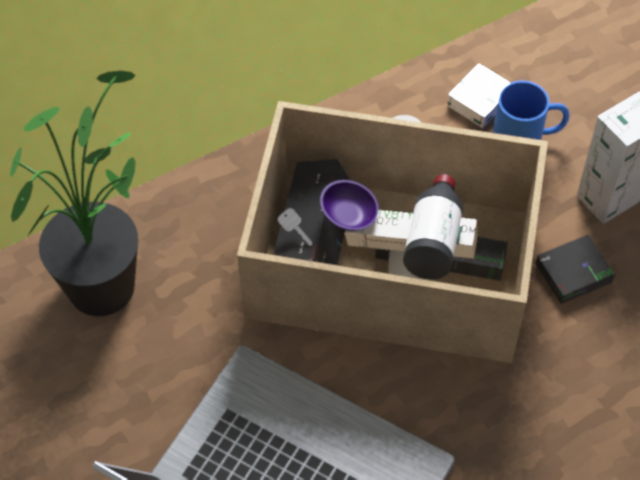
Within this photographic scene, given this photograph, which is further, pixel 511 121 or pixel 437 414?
pixel 511 121

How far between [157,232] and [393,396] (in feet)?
1.421

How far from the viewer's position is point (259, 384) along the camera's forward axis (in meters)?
1.846

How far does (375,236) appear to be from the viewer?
187.1 centimetres

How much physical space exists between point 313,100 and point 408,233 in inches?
57.51

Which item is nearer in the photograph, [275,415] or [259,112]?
[275,415]

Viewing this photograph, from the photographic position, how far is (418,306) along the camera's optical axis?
1791mm

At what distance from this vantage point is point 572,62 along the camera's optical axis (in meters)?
2.157

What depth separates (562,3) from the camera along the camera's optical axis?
2224mm

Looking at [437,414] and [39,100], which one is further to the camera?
[39,100]

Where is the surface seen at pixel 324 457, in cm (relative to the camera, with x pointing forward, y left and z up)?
(178.8, -0.6, -28.8)

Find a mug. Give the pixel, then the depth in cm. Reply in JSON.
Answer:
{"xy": [526, 107], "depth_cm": 205.2}

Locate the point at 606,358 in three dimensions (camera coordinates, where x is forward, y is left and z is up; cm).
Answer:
(187.6, -39.8, -16.4)

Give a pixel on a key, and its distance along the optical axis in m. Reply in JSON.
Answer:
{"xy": [292, 223], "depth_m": 1.878}

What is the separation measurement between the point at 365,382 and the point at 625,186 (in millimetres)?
469

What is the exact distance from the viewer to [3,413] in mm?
1840

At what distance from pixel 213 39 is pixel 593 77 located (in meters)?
1.448

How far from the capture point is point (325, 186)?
6.317 ft

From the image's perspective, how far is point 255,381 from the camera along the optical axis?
1849 millimetres
